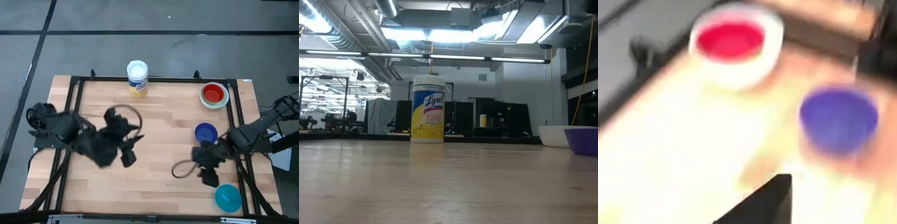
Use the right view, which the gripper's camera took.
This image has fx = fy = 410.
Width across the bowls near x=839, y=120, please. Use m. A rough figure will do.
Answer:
Best guess: 0.11 metres.
